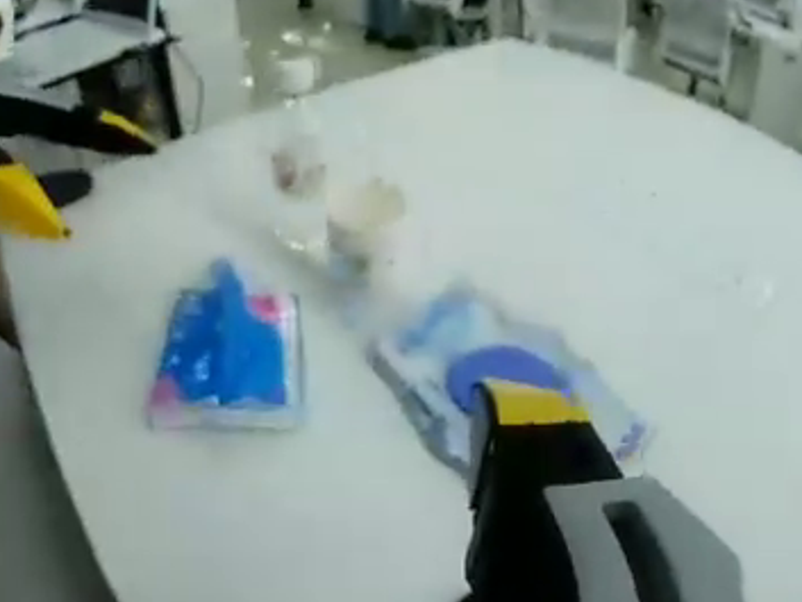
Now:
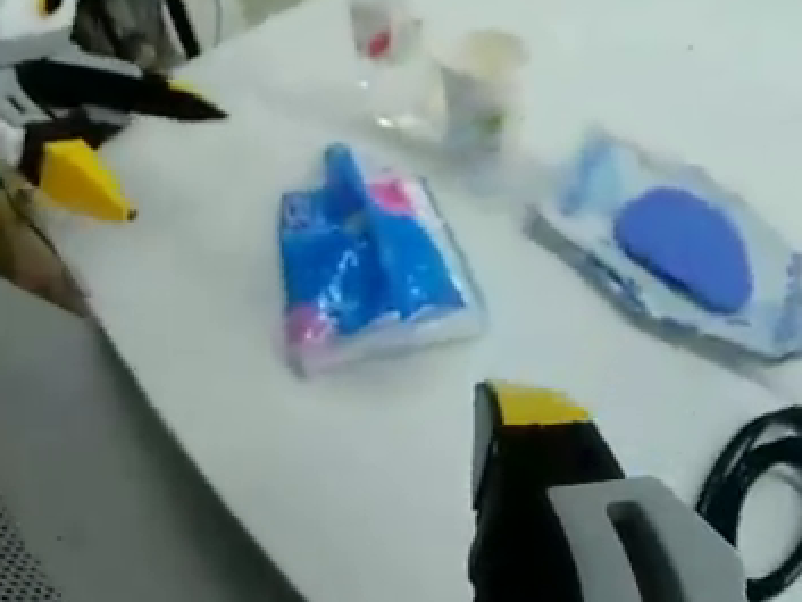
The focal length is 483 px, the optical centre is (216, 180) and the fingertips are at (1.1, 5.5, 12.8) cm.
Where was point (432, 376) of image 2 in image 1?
[248, 451]
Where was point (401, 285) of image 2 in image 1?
[243, 378]
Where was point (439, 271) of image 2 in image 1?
[277, 374]
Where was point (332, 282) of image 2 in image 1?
[199, 363]
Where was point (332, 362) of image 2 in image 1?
[175, 423]
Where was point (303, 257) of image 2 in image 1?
[181, 340]
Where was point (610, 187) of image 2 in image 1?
[454, 336]
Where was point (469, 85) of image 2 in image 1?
[343, 233]
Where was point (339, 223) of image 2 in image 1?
[214, 321]
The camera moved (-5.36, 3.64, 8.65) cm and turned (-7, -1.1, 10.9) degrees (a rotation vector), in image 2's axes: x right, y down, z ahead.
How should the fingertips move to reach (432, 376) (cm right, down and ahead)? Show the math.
Same point in image 1: (248, 451)
Lens distortion: too large to triangulate
Depth by eye ≈ 21.0 cm
Right of the camera ≈ 10.8 cm
Down from the camera ≈ 9.8 cm
From the fingertips = (right, down, depth) - fingertips = (10.8, 9.8, 21.0) - (1.1, 5.5, 12.8) = (9.7, 4.3, 8.2) cm
Between the fingers? no
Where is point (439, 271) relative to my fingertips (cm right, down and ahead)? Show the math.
Same point in image 1: (277, 374)
Lens distortion: too large to triangulate
Depth by eye ≈ 23.6 cm
Right of the camera ≈ 12.0 cm
Down from the camera ≈ 4.9 cm
From the fingertips = (right, down, depth) - fingertips = (12.0, 4.9, 23.6) - (1.1, 5.5, 12.8) = (10.9, -0.6, 10.8) cm
Between the fingers? no
